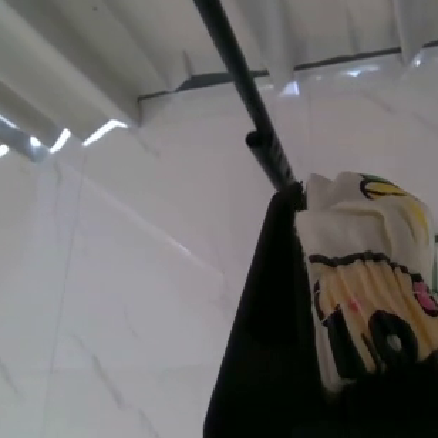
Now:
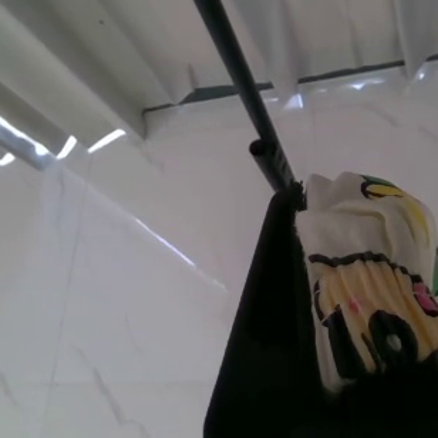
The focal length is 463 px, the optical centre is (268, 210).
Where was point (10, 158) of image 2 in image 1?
[4, 150]
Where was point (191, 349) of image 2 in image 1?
[189, 337]
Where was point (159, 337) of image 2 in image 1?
[158, 326]
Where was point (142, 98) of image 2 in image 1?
[138, 86]
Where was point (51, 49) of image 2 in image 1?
[45, 38]
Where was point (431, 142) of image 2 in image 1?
[427, 131]
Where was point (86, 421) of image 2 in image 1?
[86, 409]
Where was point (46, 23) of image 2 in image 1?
[38, 12]
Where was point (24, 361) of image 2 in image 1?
[24, 350]
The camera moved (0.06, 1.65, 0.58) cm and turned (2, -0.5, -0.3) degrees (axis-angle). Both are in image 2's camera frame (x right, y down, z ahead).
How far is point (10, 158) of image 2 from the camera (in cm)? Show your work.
Same point in image 1: (4, 150)
Lens distortion: small
Corrected for the turn = (4, 150) rotated by (-2, 0.5, 0.3) degrees = (11, 165)
Parallax in y = 165 - 158 = 7 px, too small to triangulate
Estimated depth: about 171.8 cm
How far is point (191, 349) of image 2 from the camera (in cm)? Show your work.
Same point in image 1: (189, 337)
Lens distortion: small
Corrected for the turn = (189, 337) rotated by (-2, 0.5, 0.3) degrees = (192, 354)
Parallax in y = 354 - 349 = 5 px, too small to triangulate
Estimated depth: about 125.7 cm
